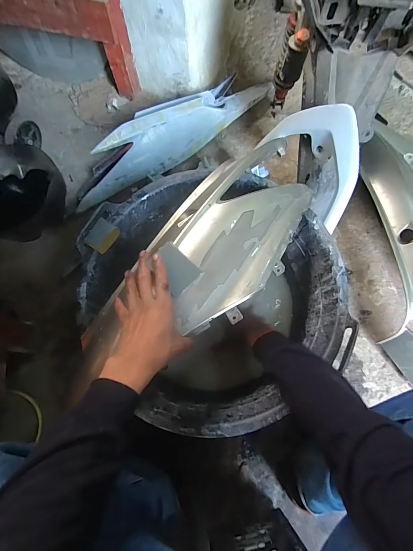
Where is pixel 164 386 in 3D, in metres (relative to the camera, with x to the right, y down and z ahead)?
(-0.081, 0.212, 0.581)

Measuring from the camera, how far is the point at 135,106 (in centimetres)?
94.5

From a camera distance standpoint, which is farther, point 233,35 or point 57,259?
point 233,35

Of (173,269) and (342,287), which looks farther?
(342,287)

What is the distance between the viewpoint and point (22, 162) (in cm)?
84.8

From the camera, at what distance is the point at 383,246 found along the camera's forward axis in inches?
32.23

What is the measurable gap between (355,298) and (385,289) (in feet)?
0.273

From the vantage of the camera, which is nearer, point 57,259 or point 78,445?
point 78,445

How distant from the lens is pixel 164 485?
21.78 inches

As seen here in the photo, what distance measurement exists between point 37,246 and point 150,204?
0.425m

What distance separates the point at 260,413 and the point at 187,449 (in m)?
0.342

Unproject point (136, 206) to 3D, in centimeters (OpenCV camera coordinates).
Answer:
(-13.5, -13.4, 58.8)

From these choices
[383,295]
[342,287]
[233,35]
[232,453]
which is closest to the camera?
[342,287]

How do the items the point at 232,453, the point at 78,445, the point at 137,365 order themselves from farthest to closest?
the point at 232,453 > the point at 137,365 > the point at 78,445

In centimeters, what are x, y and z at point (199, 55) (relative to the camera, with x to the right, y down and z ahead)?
(-2.1, -61.3, 85.1)

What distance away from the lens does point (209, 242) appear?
1.579ft

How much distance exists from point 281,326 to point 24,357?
1.950ft

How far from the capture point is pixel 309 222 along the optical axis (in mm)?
570

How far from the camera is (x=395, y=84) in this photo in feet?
3.207

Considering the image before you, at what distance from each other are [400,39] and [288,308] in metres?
0.556

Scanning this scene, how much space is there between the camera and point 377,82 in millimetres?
608

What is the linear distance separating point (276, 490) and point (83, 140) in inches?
41.79

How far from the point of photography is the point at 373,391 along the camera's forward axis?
0.707m
